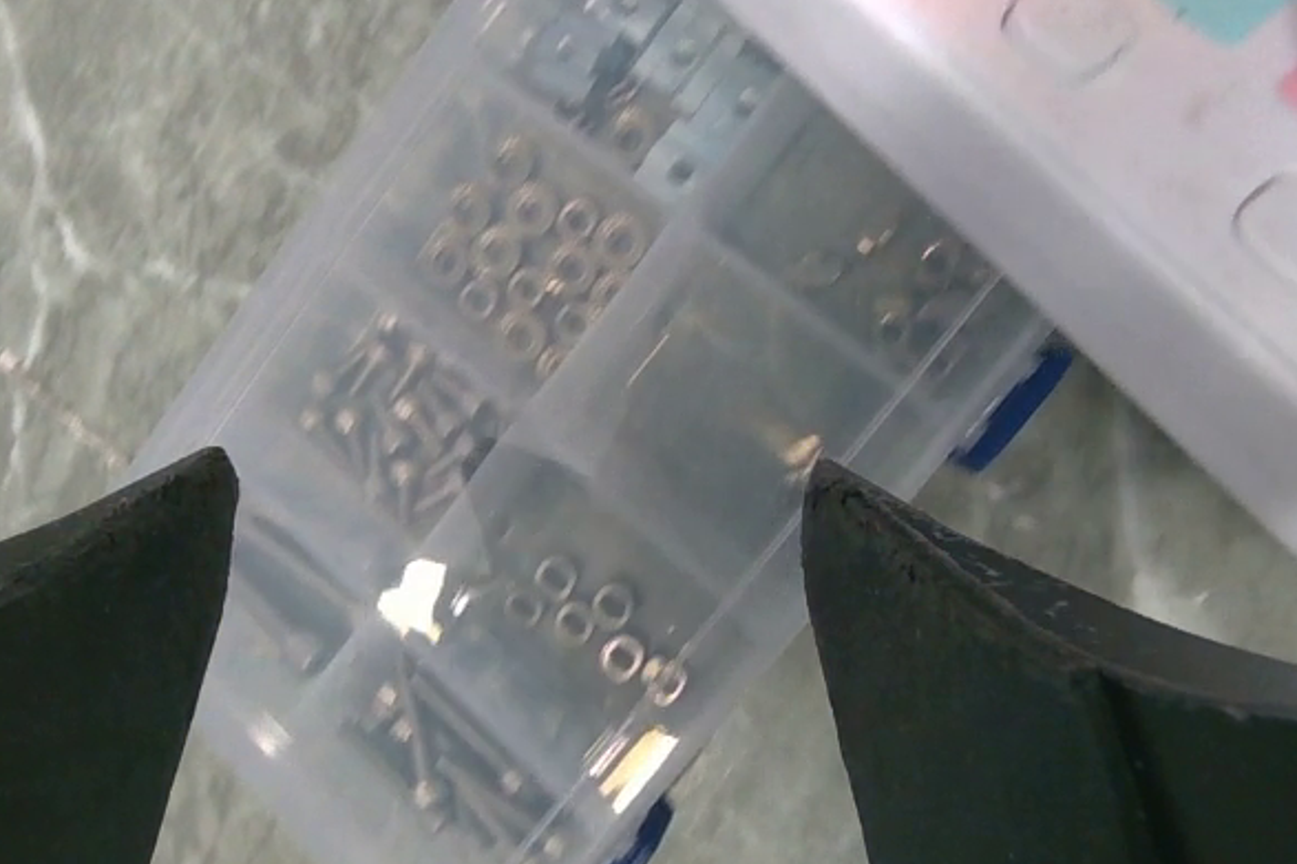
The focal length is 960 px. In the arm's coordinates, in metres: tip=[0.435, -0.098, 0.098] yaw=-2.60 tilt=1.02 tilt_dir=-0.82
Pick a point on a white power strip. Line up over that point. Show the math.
White power strip: at (1271, 297)
Going straight down, the gripper lands at: (644, 471)
Error right in the picture ≈ 0.103 m
Error up in the picture ≈ 0.026 m
Picture right, in the arm's axes = (cos(yaw), sin(yaw)) = (cos(-2.60), sin(-2.60)) = (-0.857, -0.516)
Picture up, in the arm's axes = (-sin(yaw), cos(yaw)) = (0.516, -0.857)
Move = error right × picture right + error up × picture up = 0.103 × (-0.857, -0.516) + 0.026 × (0.516, -0.857) = (-0.075, -0.075) m
Goal = tip + move = (0.435, -0.098) + (-0.075, -0.075) = (0.360, -0.173) m
Distance to move = √((-0.075)² + (-0.075)²) = 0.106 m
Lined up to begin with (within 0.02 m)? 0.106 ≥ 0.02, so no
